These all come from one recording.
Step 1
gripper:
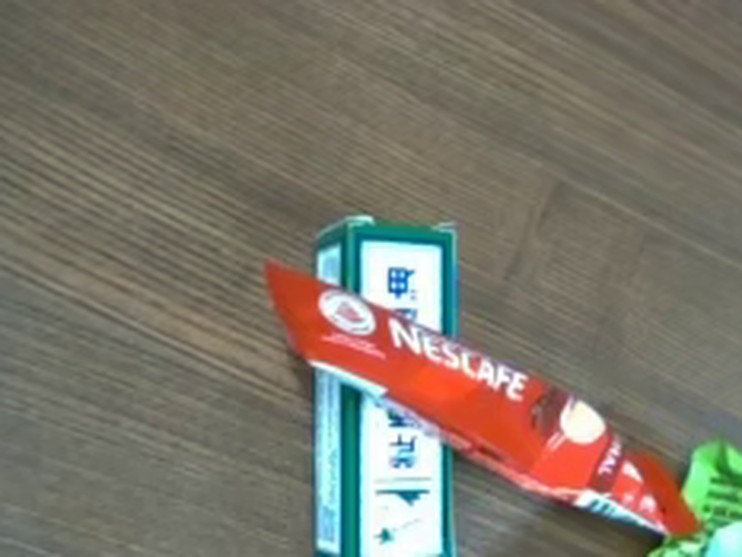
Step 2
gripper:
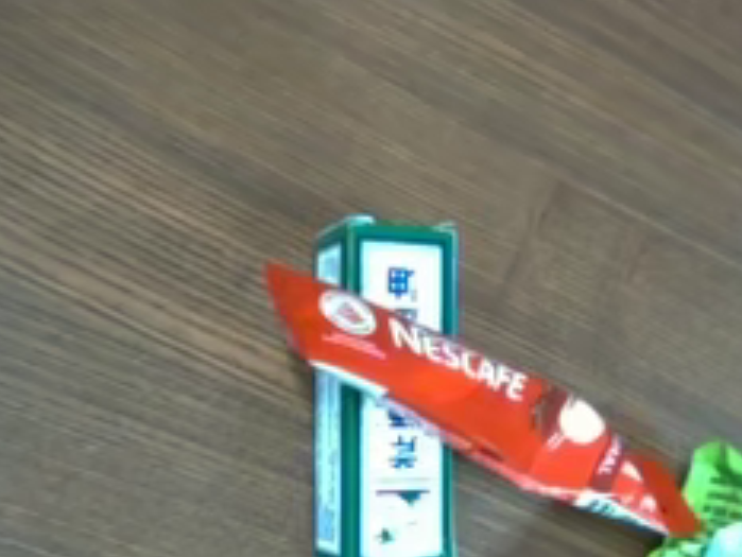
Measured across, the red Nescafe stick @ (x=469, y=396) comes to 0.026 m.
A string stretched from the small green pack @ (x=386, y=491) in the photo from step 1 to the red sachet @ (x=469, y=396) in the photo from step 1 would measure 0.034 m.
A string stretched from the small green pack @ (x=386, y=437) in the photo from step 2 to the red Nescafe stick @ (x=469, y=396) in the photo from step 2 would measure 0.025 m.
